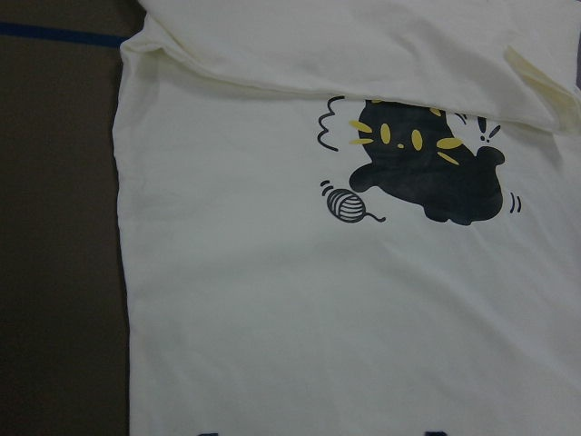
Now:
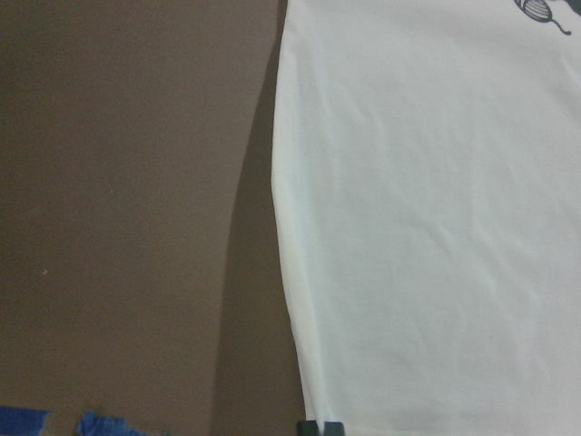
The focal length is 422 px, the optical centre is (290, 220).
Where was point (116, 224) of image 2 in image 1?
out of view
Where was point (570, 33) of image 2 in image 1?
[385, 218]
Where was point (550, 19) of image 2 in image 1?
[365, 213]
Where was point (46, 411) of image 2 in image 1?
out of view
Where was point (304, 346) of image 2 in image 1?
out of view
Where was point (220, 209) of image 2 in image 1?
out of view
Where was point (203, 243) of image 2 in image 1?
out of view
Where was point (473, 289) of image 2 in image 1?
out of view
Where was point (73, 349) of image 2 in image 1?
out of view
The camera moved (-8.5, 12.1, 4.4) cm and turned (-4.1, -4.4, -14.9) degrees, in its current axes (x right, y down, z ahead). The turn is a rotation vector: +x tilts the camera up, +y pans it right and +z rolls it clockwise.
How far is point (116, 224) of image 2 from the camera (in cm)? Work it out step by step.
Match in image 1: out of view, so can't triangulate
Estimated depth: about 17.6 cm
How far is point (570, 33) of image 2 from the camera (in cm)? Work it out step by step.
Match in image 1: (385, 218)
Lens distortion: small
Without the rotation = (385, 218) rotated by (4.1, 4.4, 14.9) degrees = (421, 217)
Disparity in y = 217 - 33 = 184 px
Pixels from centre = 217 - 220 = -3 px
Depth = (focal length * move down - pixels from centre * move ahead) / disparity = (422 * 12.1 - (-3) * 4.4) / 184 = (5106.2 - (-13.2)) / 184 = 5119.4 / 184 = 27.8 cm
